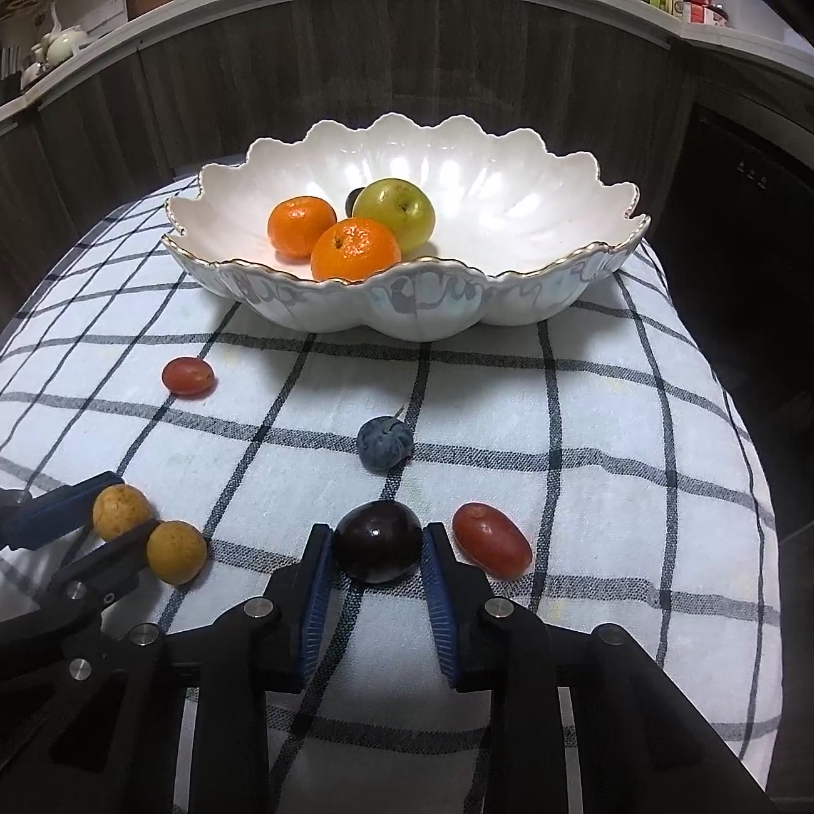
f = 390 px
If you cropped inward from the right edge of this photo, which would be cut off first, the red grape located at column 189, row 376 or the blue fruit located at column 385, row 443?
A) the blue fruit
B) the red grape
A
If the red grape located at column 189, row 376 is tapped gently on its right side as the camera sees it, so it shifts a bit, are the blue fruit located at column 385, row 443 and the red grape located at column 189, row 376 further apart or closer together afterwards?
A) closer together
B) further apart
B
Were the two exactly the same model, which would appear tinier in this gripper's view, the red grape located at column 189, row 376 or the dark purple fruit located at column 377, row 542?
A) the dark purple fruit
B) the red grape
B
